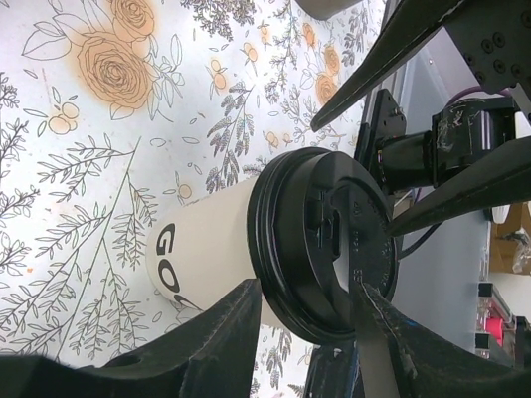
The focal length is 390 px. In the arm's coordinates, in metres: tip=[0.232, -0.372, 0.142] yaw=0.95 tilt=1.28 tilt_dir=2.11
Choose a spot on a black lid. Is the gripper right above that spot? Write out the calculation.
Black lid: pixel (316, 209)
Where the gripper would land: (306, 289)
Offset right in the picture ≈ -0.003 m
Offset up in the picture ≈ 0.030 m
Picture right, in the arm's axes = (cos(yaw), sin(yaw)) = (cos(0.95), sin(0.95)) = (0.582, 0.813)
Picture up, in the arm's axes = (-sin(yaw), cos(yaw)) = (-0.813, 0.582)
Move = offset right × picture right + offset up × picture up = -0.003 × (0.582, 0.813) + 0.030 × (-0.813, 0.582) = (-0.026, 0.015) m
New position = tip + move = (0.232, -0.372) + (-0.026, 0.015) = (0.206, -0.357) m
Distance to move = √((-0.026)² + 0.015²) = 0.030 m
Lined up (within 0.02 m)? 0.030 ≥ 0.02, so no
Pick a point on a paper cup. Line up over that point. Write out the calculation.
Paper cup: pixel (281, 228)
Where the gripper would land: (306, 289)
Offset right in the picture ≈ -0.011 m
Offset up in the picture ≈ 0.022 m
Picture right, in the arm's axes = (cos(yaw), sin(yaw)) = (cos(0.95), sin(0.95)) = (0.582, 0.813)
Picture up, in the arm's axes = (-sin(yaw), cos(yaw)) = (-0.813, 0.582)
Move = offset right × picture right + offset up × picture up = -0.011 × (0.582, 0.813) + 0.022 × (-0.813, 0.582) = (-0.024, 0.004) m
New position = tip + move = (0.232, -0.372) + (-0.024, 0.004) = (0.208, -0.368) m
Distance to move = √((-0.024)² + 0.004²) = 0.024 m
Lined up to begin with (within 0.02 m)? 0.024 ≥ 0.02, so no
